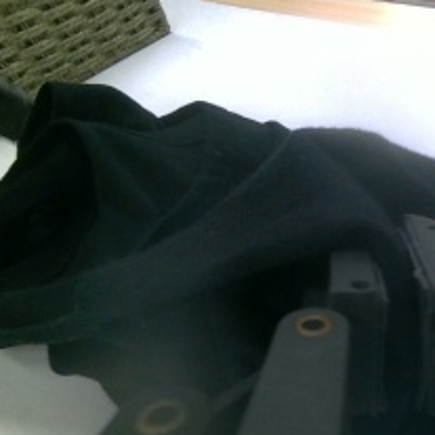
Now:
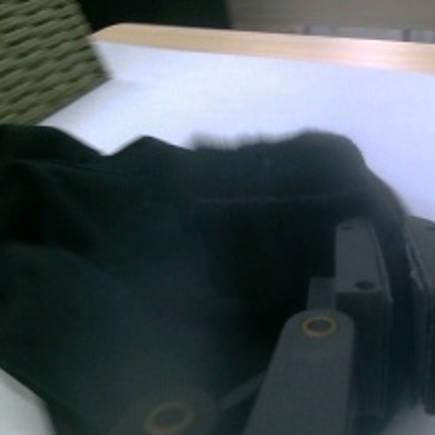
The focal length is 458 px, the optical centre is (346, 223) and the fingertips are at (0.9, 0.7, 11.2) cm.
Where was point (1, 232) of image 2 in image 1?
[45, 198]
